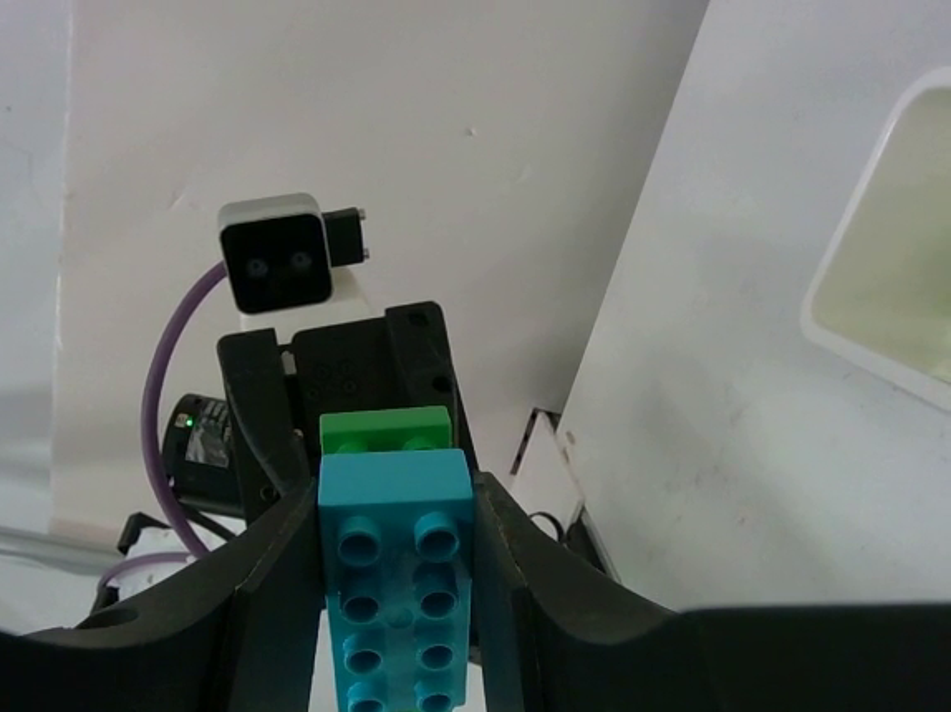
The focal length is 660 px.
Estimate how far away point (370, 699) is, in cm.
15.2
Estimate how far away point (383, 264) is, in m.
0.694
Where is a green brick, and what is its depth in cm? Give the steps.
Position in the image: (396, 429)
Opposite edges: (320, 435), (449, 426)
Size in the image = √((449 − 320)² + (435 − 426)²) = 129 px
True size ≈ 3.1 cm
Depth = focal length × true size ÷ size in the image = 660 × 3.1 ÷ 129 = 15.9 cm
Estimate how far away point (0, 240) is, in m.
0.722
